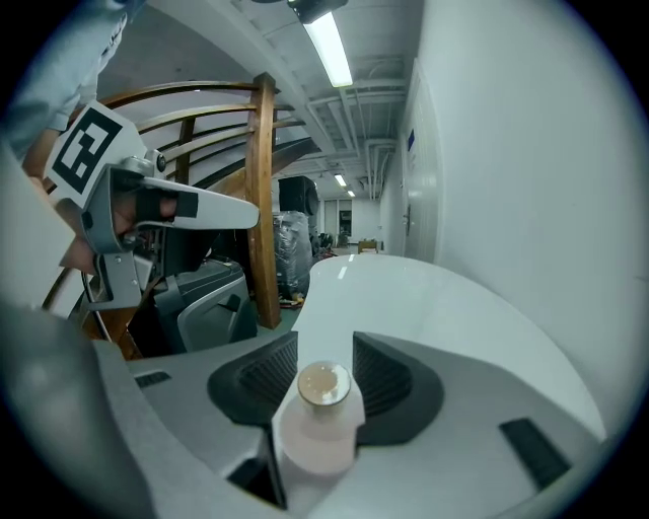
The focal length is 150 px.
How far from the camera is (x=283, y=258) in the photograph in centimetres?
127.0

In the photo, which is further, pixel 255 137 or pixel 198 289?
pixel 255 137

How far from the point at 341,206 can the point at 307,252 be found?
154.1 cm

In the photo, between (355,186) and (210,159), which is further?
(355,186)

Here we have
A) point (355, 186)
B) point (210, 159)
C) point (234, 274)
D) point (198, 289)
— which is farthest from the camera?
point (355, 186)

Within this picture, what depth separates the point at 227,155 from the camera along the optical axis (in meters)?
1.444

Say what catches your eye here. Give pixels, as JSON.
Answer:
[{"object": "small bottle", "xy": [321, 416]}]

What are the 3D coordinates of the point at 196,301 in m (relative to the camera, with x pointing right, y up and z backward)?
(-0.512, -0.173, -0.489)

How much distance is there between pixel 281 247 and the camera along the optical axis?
1.262 metres

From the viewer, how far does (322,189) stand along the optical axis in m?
2.551

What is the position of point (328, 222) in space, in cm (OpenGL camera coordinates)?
(4.5, 61.0, -258.3)

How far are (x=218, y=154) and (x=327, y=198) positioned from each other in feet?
5.783

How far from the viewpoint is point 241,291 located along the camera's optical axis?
706mm

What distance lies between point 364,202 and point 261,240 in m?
2.255

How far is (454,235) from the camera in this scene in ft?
1.779

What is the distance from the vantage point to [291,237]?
1.268m

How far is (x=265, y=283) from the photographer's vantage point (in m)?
0.951

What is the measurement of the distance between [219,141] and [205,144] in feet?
0.290
